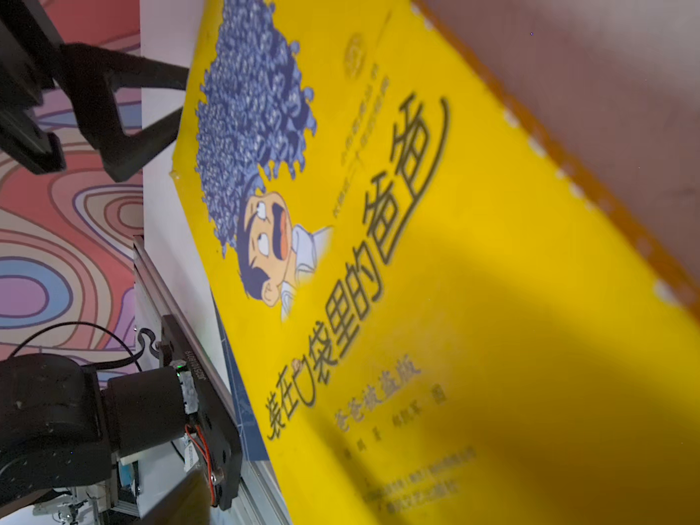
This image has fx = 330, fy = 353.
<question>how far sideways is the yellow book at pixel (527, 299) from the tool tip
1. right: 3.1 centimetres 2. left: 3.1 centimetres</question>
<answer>1</answer>
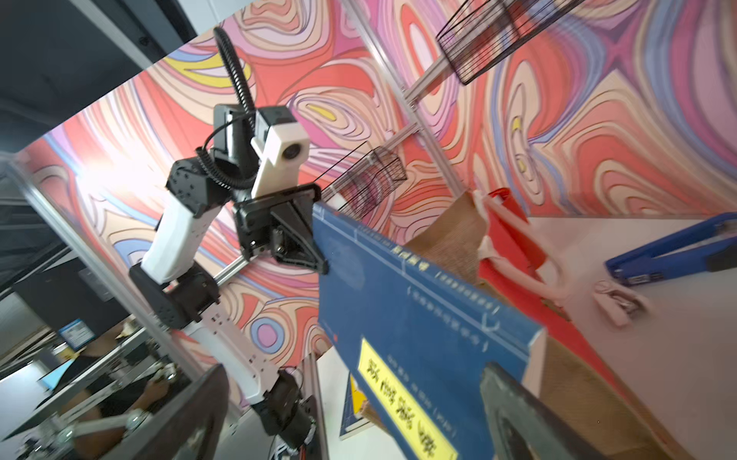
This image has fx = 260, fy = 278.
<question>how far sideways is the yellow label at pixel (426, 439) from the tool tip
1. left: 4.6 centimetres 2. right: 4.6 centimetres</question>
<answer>2</answer>
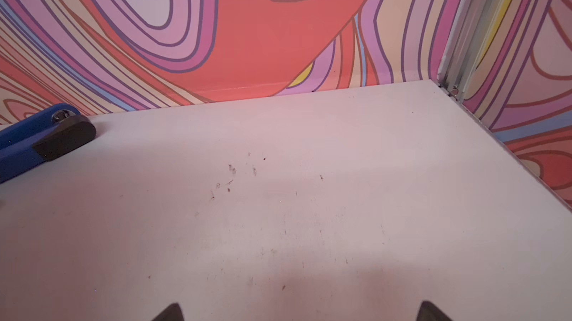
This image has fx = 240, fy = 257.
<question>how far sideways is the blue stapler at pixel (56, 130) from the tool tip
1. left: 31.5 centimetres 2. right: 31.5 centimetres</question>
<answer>1</answer>
